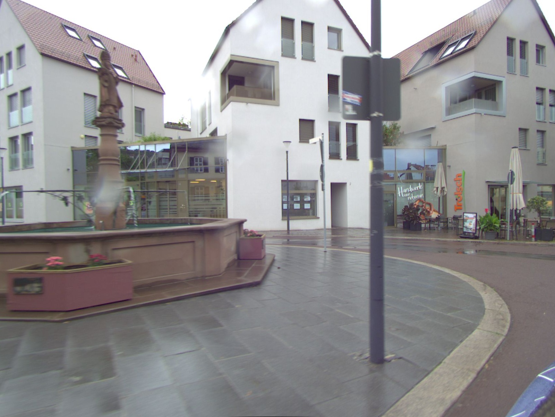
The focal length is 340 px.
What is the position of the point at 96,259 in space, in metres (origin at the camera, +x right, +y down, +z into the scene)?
(-2.56, 0.70, 4.84)

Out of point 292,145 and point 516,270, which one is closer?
point 516,270

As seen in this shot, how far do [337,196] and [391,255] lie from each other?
1347cm

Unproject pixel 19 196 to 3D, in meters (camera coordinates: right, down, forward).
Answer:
(-18.84, -0.82, 24.88)

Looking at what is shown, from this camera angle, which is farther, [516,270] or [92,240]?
[516,270]

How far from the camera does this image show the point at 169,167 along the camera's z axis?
70.2 ft

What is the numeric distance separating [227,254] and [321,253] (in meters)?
14.8

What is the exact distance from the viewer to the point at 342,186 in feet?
75.1

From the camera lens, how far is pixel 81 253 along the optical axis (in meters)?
5.00

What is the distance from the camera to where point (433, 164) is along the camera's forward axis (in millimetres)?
23626

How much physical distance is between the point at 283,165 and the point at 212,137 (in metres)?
4.53

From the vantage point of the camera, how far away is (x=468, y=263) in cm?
889

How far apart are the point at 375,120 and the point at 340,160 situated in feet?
62.9

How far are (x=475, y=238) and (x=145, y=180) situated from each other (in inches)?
732

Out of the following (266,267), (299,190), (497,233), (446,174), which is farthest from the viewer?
(446,174)

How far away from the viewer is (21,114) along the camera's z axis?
928 inches

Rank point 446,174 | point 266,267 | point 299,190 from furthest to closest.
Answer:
point 446,174, point 299,190, point 266,267

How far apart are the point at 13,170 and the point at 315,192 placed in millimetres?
21422

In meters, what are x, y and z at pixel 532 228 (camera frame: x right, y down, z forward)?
(11.96, 0.88, 16.34)

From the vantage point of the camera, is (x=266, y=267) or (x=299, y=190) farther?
(x=299, y=190)

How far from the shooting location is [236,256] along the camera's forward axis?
26.7 feet

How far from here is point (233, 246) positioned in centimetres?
793

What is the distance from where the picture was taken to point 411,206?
22789 mm
